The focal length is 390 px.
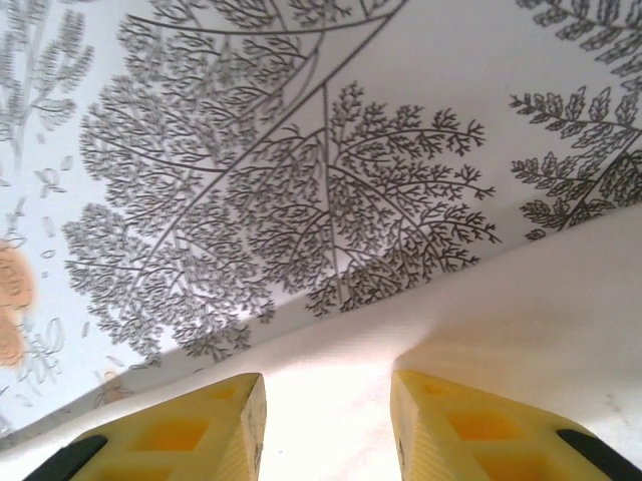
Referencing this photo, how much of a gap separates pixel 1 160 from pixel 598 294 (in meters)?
0.180

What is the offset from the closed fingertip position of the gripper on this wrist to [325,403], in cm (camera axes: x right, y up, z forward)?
(-0.1, -1.2, 2.0)

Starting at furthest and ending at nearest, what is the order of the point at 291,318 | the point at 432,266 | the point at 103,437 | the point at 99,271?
the point at 99,271 > the point at 291,318 > the point at 432,266 > the point at 103,437

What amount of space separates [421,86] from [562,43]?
2.4cm

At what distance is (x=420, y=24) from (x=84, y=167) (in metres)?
0.105

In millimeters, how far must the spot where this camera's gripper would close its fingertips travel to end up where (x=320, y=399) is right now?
23

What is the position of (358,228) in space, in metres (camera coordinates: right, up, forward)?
(0.008, 0.003, 0.092)

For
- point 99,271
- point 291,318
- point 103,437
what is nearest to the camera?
point 103,437

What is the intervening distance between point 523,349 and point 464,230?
29mm

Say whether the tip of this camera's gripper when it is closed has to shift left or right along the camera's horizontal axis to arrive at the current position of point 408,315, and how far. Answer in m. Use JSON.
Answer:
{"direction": "right", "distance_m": 0.019}

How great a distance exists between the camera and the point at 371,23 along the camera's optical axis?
0.076 meters

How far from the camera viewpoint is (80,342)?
6.11 inches

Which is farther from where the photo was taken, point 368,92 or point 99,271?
point 99,271

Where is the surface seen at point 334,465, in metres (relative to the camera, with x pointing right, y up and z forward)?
(0.003, -0.069, 0.120)

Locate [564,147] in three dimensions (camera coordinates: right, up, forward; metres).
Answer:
(0.044, 0.017, 0.071)

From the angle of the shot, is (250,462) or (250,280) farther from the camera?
(250,280)

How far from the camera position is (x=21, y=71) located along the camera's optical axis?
0.381 feet

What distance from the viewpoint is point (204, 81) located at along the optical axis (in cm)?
9.4

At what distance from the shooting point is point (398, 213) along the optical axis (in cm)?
8.7

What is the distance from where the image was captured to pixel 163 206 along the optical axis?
113 mm

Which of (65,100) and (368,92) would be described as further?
(65,100)

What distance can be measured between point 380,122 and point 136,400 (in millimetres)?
143

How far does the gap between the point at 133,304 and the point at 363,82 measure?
0.106 meters

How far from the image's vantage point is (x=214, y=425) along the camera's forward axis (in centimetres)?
6.7

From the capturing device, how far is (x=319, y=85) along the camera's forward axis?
0.084m

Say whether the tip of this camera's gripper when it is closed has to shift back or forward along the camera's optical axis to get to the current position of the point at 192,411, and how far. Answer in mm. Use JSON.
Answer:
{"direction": "back", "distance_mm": 22}

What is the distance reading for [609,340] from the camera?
7.7 cm
